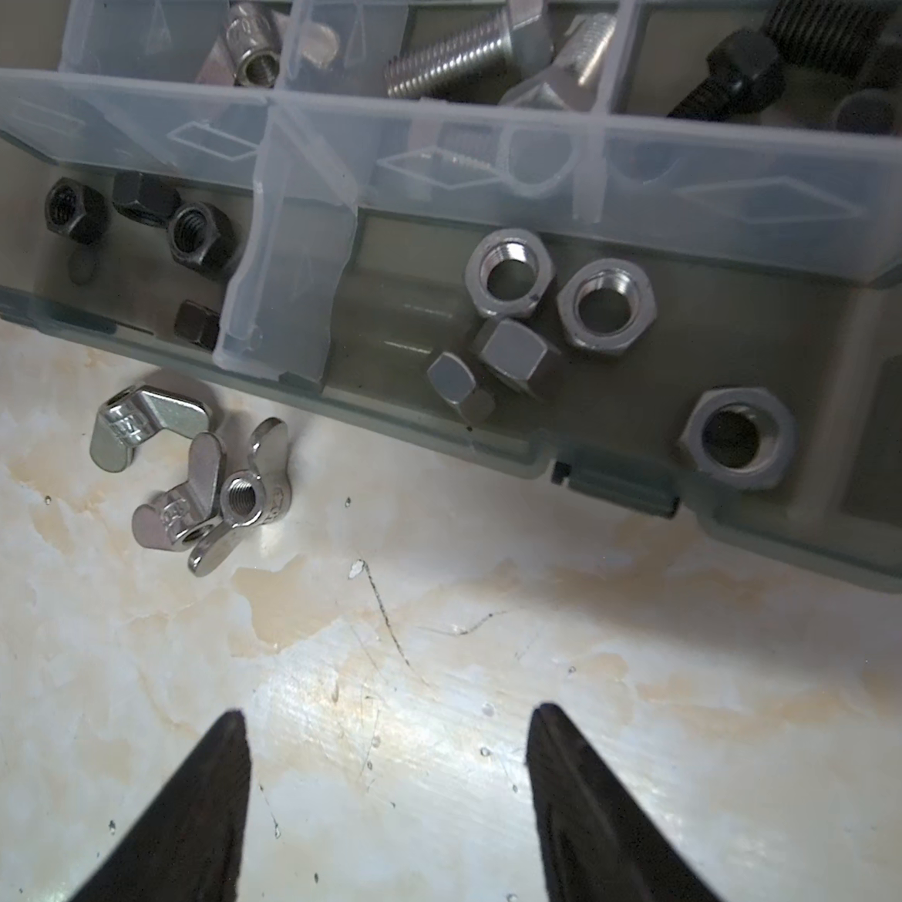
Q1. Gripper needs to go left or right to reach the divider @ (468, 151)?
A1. right

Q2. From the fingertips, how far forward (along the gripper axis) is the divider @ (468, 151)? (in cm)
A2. 7 centimetres

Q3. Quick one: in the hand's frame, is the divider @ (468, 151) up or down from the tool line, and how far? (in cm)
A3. up by 9 centimetres

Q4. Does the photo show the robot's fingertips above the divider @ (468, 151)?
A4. no

